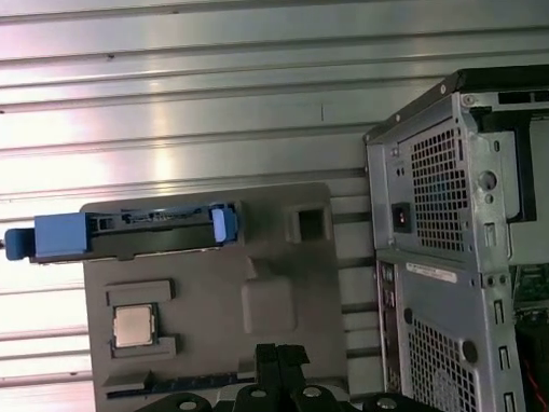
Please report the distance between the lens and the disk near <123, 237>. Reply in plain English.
About 0.217 metres from the camera.
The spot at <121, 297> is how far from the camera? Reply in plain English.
That's 0.352 metres.
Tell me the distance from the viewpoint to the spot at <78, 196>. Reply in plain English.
Close to 0.367 metres.
